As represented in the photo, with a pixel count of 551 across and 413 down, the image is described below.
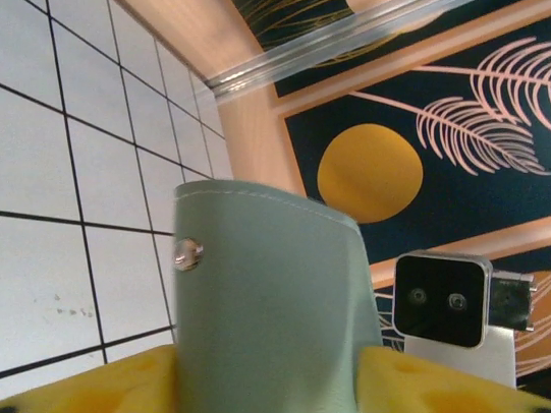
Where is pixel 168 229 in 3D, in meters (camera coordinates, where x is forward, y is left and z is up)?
(0.454, 0.122, -0.026)

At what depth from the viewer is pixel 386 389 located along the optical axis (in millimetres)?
76

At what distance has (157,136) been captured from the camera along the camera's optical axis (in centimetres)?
49.4

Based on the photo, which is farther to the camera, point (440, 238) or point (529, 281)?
point (440, 238)

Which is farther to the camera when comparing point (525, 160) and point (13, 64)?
point (525, 160)

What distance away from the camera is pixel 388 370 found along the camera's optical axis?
0.254 feet

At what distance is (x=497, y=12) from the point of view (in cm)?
68.7

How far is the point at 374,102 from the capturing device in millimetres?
733

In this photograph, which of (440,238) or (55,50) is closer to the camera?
(55,50)

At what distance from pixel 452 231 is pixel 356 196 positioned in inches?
6.57

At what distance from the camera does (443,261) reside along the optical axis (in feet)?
0.638

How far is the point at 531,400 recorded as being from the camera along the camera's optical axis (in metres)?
0.067

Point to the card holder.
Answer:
(267,318)

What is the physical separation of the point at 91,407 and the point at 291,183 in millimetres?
694

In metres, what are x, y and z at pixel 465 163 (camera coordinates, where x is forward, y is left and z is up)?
(0.674, -0.314, 0.071)

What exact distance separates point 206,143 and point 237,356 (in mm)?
591

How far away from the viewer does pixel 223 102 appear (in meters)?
0.814

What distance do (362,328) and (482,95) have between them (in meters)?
0.697
